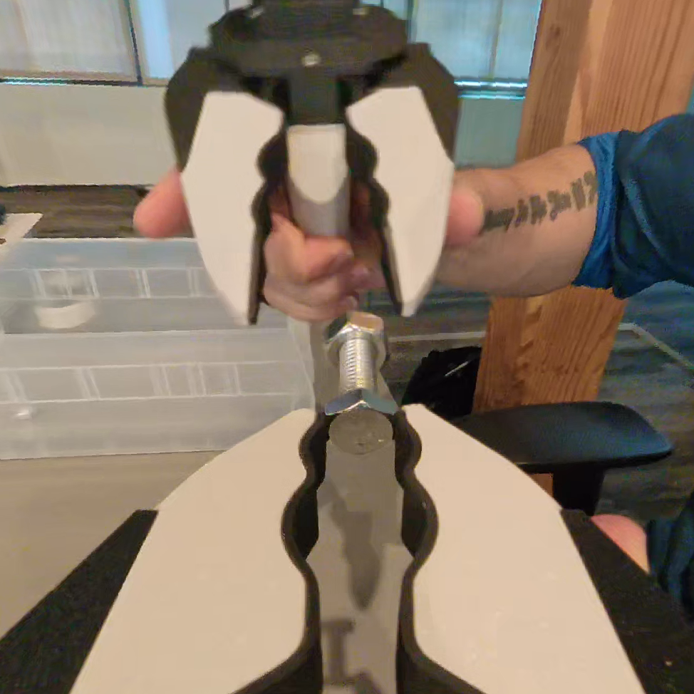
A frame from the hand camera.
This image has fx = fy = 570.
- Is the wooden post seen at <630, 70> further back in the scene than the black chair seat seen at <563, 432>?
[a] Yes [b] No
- [a] Yes
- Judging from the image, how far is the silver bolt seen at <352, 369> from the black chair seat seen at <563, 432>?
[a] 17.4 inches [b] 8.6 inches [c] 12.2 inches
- [a] 17.4 inches
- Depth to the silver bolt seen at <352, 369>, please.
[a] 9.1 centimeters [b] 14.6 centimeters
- [b] 14.6 centimeters
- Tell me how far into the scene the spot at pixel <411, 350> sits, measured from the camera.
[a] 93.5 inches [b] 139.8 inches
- [a] 93.5 inches
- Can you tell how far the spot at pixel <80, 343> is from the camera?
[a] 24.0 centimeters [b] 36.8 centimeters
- [b] 36.8 centimeters
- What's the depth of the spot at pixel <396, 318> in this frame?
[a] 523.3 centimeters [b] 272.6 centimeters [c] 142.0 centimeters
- [b] 272.6 centimeters
